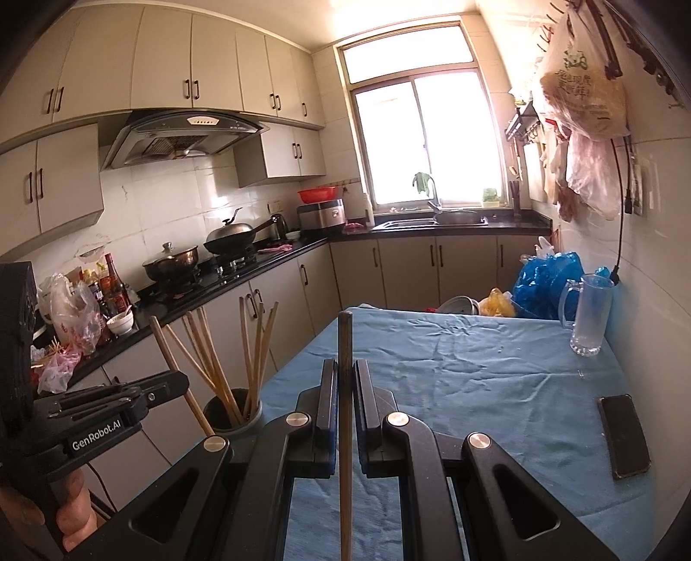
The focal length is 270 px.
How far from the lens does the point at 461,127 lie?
5.192ft

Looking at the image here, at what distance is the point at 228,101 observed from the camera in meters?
1.111

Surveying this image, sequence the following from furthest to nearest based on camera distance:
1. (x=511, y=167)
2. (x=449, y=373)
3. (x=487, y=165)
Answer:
(x=487, y=165) → (x=511, y=167) → (x=449, y=373)

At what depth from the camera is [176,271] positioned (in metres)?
1.051

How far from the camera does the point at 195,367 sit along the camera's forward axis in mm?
309

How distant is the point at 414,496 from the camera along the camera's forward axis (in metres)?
0.047

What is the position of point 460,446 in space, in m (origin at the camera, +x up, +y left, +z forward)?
(-0.045, -0.036, 0.065)

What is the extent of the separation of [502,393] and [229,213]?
1862mm

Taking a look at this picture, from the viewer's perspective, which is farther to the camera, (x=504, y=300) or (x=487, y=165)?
(x=487, y=165)

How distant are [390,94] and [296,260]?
165.3 centimetres

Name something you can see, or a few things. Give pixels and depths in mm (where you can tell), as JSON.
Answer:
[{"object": "cup", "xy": [233, 414], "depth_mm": 304}, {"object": "black phone", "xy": [623, 436]}, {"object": "glass mug", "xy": [587, 315]}]

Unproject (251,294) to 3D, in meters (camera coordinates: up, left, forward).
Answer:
(0.017, 0.430, 1.230)

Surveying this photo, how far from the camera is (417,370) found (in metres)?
0.466

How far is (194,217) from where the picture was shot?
144.5 centimetres

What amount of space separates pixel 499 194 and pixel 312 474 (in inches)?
84.86

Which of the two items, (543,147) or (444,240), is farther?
(444,240)

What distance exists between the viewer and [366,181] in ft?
6.983

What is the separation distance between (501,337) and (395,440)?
53.9 cm
